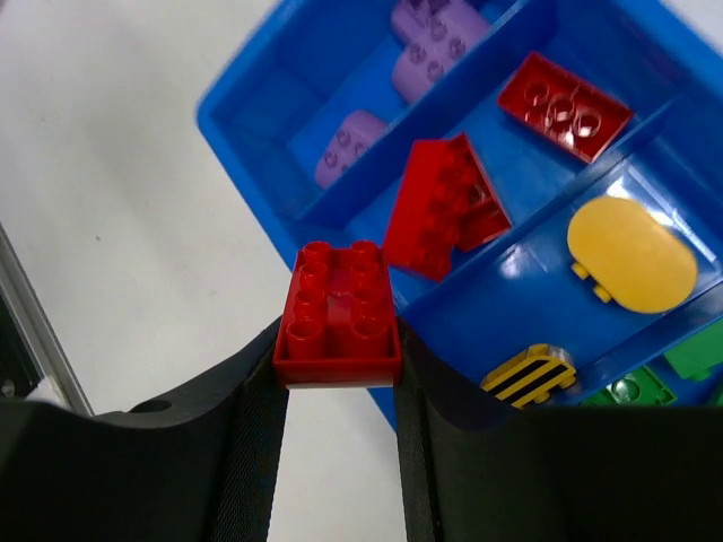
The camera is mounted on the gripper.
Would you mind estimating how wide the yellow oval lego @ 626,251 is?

3.8 cm

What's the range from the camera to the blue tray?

28.2 cm

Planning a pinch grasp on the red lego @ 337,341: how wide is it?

3.2 cm

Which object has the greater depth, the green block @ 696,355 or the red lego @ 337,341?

the green block

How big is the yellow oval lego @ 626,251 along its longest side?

6.3 cm

